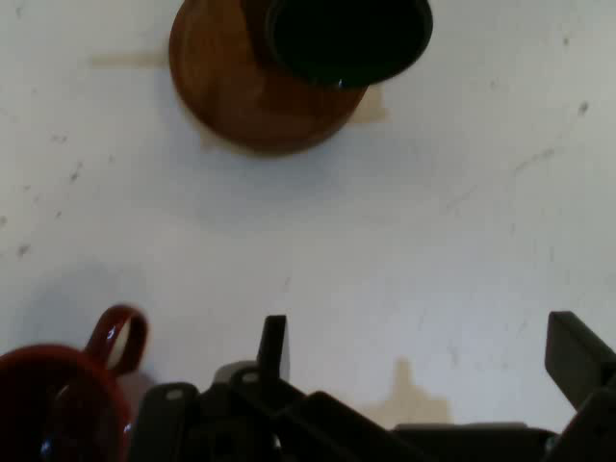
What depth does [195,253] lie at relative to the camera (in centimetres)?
40.1

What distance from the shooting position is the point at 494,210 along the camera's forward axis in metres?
0.394

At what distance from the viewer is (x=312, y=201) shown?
0.404 meters

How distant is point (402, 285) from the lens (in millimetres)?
385

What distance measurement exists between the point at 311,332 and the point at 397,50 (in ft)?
0.601

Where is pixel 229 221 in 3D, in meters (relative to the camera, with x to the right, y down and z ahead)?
(-0.055, -0.006, 0.405)

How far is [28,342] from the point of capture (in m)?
0.397

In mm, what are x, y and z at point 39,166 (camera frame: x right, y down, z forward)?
(-195, -47, 427)

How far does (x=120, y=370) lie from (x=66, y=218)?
120 millimetres

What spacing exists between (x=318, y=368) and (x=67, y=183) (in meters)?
0.222

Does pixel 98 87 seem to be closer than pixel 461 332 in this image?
No

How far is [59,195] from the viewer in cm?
42.0

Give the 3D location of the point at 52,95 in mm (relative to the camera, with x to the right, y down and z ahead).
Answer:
(-191, -101, 439)

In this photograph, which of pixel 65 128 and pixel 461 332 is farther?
pixel 65 128

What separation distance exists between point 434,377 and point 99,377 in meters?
0.199

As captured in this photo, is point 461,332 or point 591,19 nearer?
point 461,332

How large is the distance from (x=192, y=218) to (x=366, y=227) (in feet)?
0.399

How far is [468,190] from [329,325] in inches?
5.20

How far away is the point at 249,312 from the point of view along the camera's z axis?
0.388 meters

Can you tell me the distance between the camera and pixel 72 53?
0.447 m

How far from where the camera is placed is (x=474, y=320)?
37.6 cm
